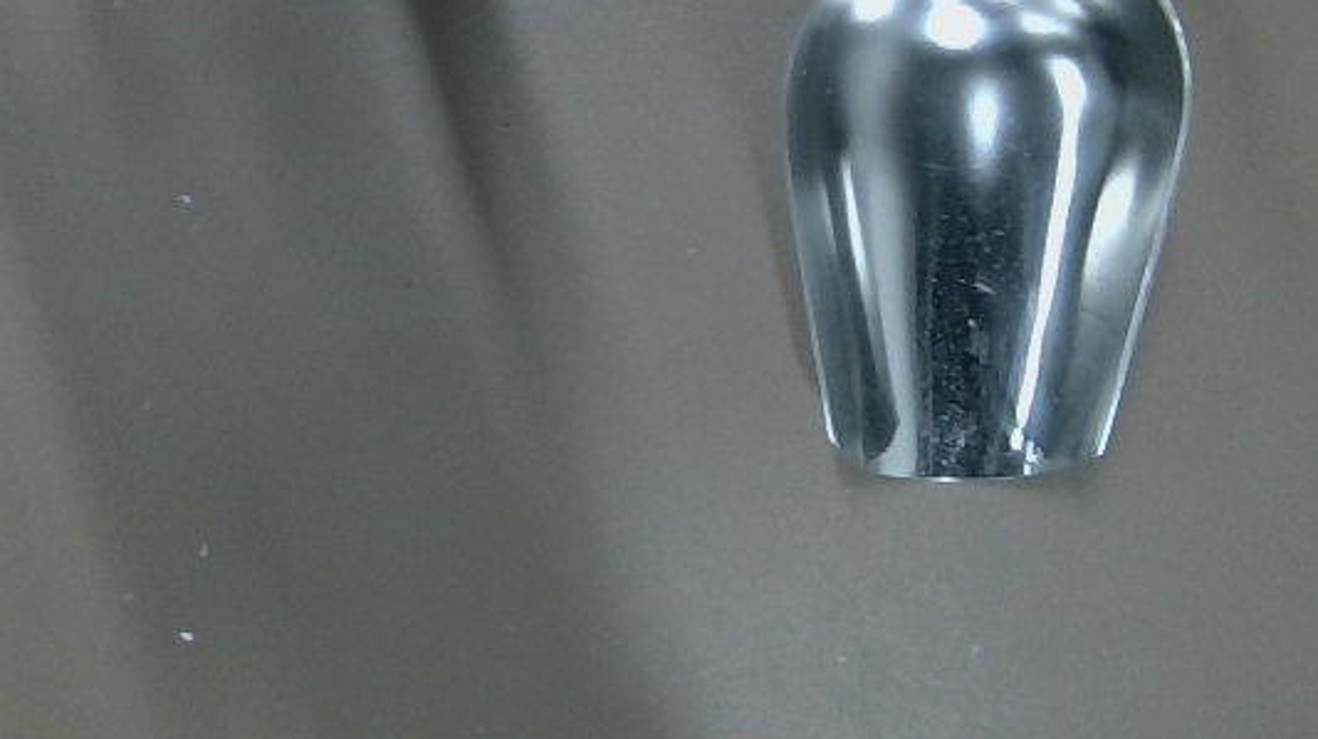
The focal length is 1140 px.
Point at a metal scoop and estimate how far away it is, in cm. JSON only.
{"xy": [987, 90], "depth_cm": 28.0}
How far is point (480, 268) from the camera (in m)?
0.310
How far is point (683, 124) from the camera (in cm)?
31.0
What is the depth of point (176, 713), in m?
0.308
